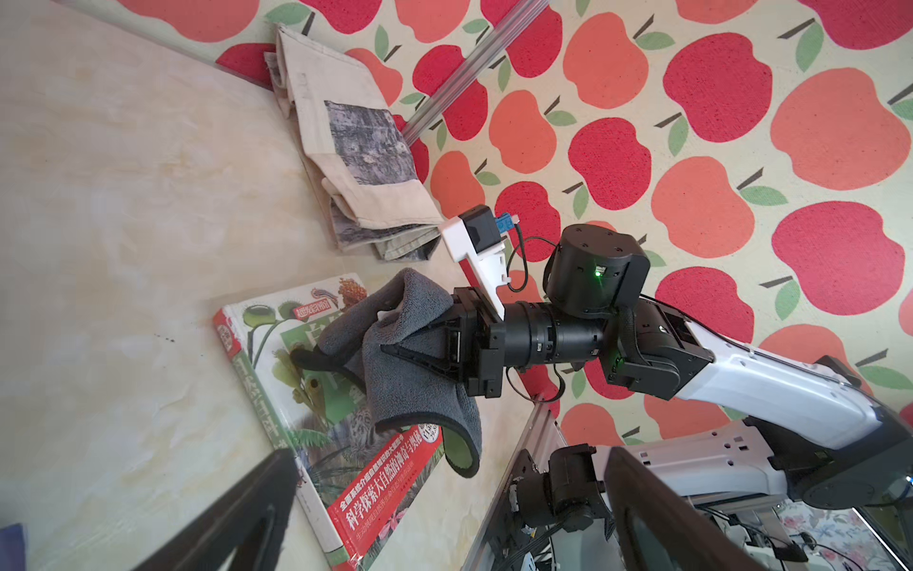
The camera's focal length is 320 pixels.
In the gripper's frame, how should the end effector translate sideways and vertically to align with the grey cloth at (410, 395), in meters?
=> 0.031 m left, then 0.097 m down.
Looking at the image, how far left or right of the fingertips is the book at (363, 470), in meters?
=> 0.086 m left.
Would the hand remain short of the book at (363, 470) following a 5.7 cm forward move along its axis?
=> Yes.
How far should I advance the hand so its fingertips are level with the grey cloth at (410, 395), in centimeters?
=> Approx. 12.0 cm.
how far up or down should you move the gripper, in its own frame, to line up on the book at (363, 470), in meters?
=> 0.209 m down.
